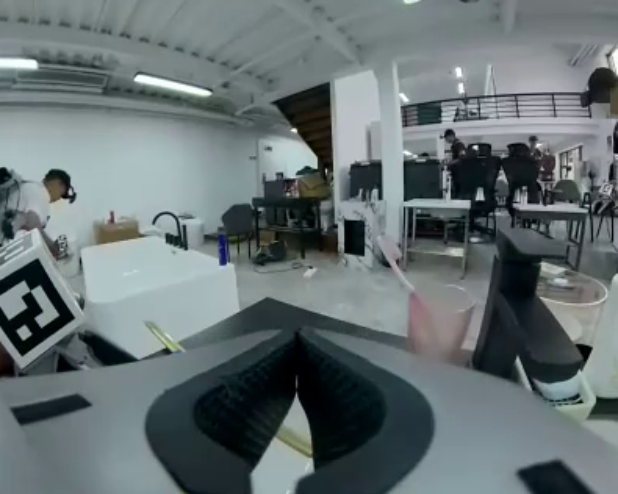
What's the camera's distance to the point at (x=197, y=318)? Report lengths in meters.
1.31
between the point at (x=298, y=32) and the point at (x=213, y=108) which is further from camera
point at (x=213, y=108)
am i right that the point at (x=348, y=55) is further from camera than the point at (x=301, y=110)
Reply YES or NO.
NO.
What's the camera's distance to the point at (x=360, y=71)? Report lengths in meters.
2.92
